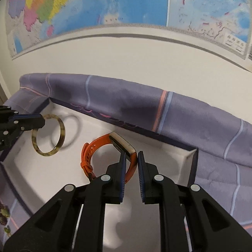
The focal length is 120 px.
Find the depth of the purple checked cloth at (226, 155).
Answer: 7.1 inches
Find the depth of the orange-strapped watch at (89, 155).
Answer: 5.6 inches
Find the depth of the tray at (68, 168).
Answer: 6.1 inches
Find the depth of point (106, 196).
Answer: 2.6 inches
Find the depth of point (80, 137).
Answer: 7.3 inches
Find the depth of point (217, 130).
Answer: 6.9 inches
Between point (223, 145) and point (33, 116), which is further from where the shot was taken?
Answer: Point (223, 145)
